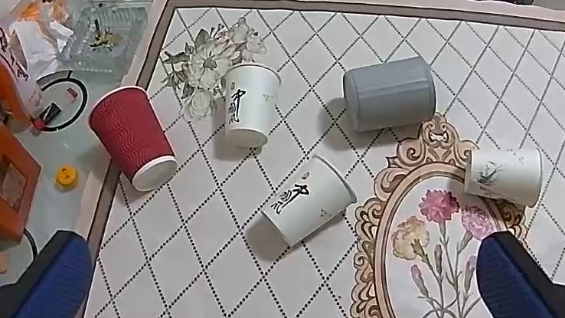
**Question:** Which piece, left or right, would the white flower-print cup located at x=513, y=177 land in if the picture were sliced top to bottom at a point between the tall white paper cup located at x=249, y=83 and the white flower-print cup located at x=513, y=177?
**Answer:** right

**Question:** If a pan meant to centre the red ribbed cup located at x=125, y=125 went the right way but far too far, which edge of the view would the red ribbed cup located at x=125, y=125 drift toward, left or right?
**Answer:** right

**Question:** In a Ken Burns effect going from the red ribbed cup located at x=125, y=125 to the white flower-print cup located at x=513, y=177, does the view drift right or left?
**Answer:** right

